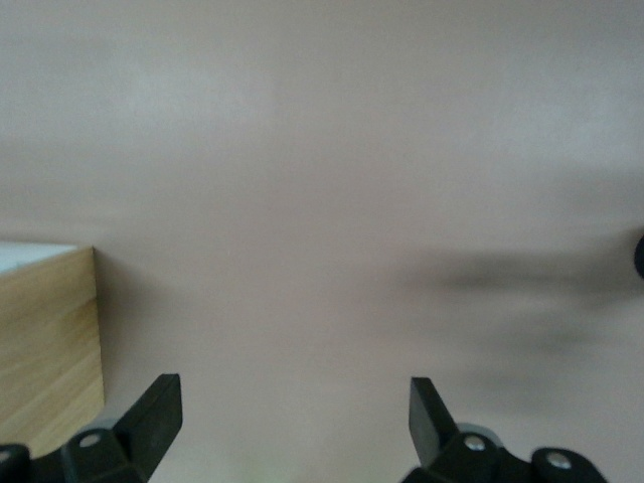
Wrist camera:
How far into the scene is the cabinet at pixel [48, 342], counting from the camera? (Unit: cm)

Maybe 47.1 cm.

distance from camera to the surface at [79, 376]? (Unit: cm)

It's about 53.4 cm away.

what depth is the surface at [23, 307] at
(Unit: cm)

Its depth is about 42.8 cm.

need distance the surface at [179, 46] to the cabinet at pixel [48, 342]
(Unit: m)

Looks like 0.397 m.

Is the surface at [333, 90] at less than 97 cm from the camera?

yes

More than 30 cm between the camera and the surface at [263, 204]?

yes

